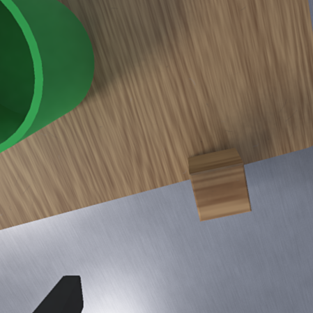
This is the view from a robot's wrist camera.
Prompt: From the camera's point of view, which is nearer: the mug near column 10, row 68 or the spot at column 15, row 138?
Response: The spot at column 15, row 138.

Prompt: Compare the block near column 219, row 184 with the spot at column 234, row 241: which one is closer to the camera?
Response: The block near column 219, row 184.

Prompt: Estimate how far from the lens the spot at column 300, row 205 is.
Response: 22.8 cm.

